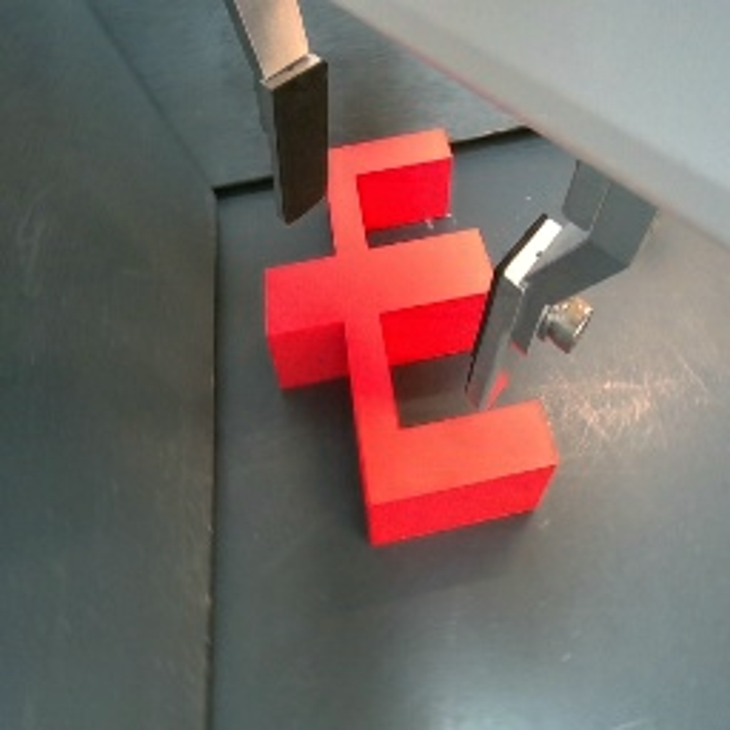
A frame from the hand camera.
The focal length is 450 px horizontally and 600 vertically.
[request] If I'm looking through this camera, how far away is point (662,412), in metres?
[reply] 0.194 m.
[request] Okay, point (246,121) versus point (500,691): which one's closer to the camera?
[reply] Point (500,691).
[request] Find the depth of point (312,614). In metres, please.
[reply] 0.164 m.
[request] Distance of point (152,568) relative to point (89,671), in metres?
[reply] 0.029 m.
